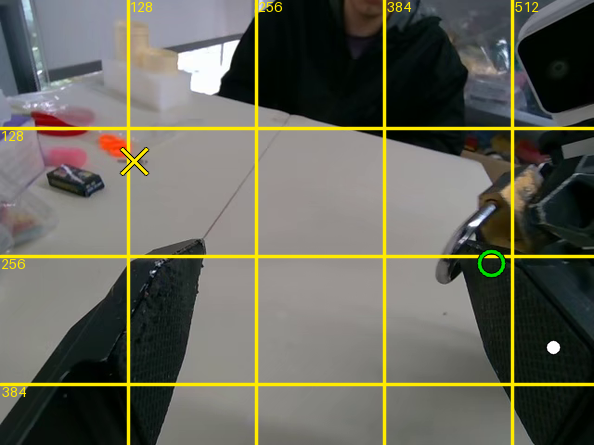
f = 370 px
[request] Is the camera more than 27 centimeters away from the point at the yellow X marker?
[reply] Yep
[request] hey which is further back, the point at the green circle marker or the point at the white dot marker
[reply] The point at the green circle marker
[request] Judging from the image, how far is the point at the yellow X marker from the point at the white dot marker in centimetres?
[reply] Roughly 45.6 centimeters
